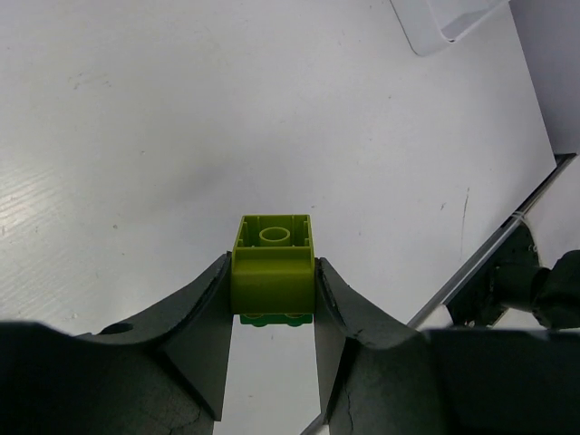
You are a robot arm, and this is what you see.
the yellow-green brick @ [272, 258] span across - 0.030 m
